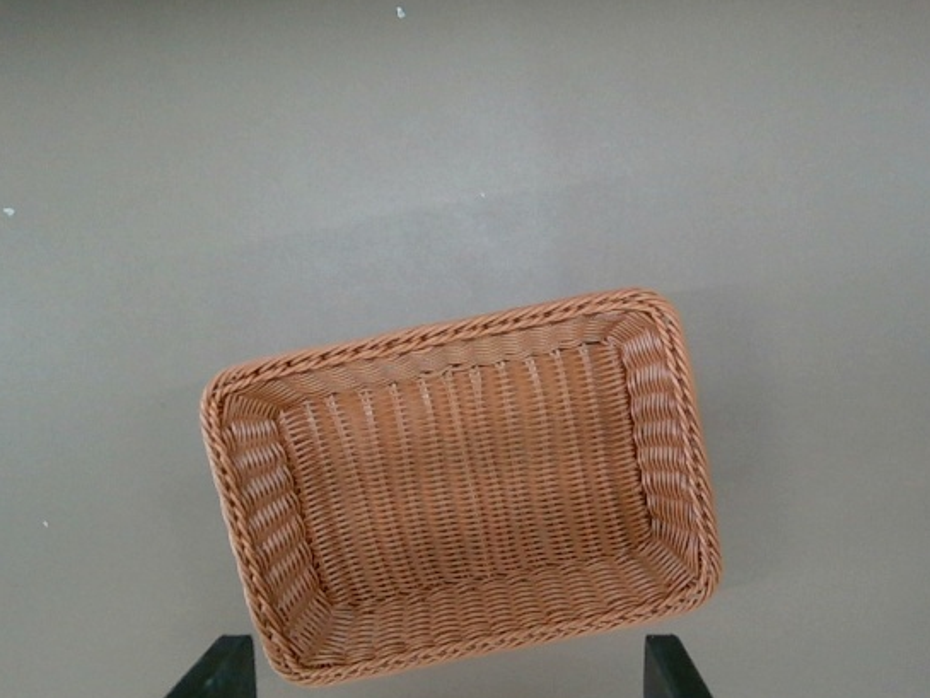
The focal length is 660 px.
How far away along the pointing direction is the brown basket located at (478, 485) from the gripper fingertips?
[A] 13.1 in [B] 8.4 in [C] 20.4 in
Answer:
[A]
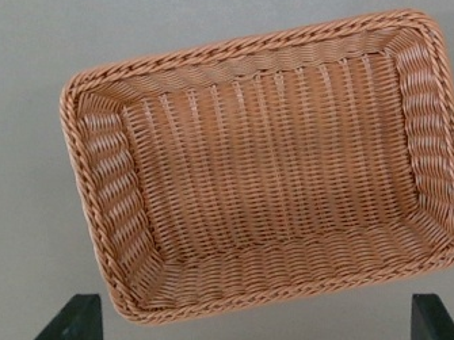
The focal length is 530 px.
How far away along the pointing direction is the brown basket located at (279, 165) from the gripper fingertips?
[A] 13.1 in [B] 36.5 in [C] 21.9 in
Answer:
[A]
